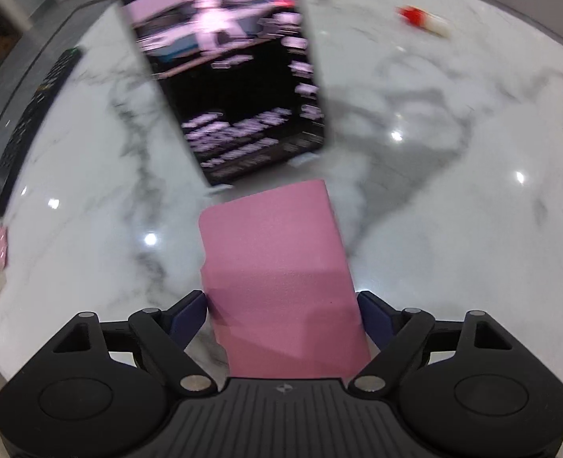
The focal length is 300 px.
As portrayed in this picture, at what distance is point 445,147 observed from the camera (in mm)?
181

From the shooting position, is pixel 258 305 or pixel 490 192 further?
pixel 490 192

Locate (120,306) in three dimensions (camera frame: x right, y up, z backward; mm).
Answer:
(-114, -55, -182)

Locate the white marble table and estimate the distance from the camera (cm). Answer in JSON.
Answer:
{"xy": [460, 239], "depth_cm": 16.6}

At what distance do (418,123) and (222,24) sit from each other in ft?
0.490

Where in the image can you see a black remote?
(32, 128)

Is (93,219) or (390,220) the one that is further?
(93,219)

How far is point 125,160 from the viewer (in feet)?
0.685

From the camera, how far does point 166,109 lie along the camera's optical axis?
215mm

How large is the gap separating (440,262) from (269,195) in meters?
0.113

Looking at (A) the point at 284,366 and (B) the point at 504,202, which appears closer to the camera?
(A) the point at 284,366

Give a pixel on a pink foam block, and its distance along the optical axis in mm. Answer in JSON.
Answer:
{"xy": [278, 271], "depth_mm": 136}

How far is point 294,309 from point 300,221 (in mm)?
41

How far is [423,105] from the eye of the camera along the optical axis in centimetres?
19.1

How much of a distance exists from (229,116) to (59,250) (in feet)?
0.617

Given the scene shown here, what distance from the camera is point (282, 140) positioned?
15.8 centimetres

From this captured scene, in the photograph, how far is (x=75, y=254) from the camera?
0.645 feet

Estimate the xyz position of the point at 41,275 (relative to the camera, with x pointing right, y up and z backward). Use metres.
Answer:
(-0.214, -0.042, -0.197)

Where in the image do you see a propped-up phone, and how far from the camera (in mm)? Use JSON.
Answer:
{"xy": [234, 80], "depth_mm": 130}

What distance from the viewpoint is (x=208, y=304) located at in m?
0.140

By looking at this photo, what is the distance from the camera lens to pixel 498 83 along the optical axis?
0.624 ft
